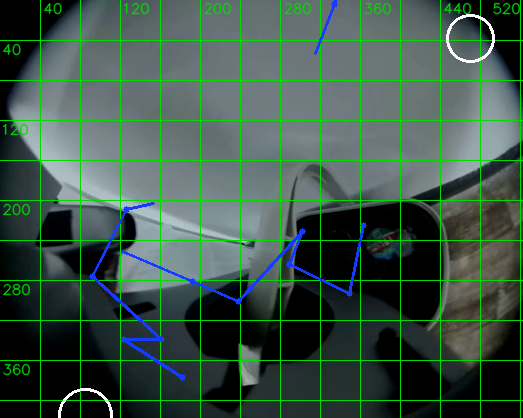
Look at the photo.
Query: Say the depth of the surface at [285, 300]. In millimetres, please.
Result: 73 mm
